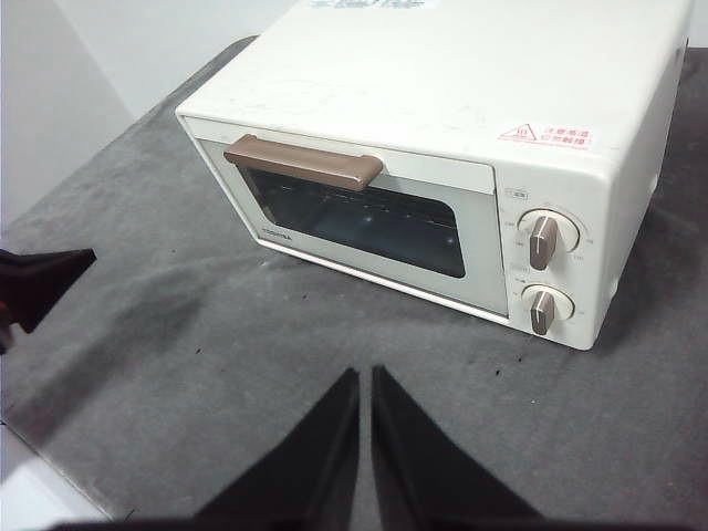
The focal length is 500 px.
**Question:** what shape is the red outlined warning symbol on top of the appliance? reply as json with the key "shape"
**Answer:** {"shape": "triangle"}

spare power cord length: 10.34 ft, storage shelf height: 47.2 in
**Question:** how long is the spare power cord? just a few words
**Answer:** 10.34 ft

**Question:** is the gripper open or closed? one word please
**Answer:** closed

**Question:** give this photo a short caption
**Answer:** white toaster oven on a dark grey surface

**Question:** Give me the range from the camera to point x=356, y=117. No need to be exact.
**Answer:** Around 35cm

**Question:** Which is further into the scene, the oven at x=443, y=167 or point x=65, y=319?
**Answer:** Point x=65, y=319

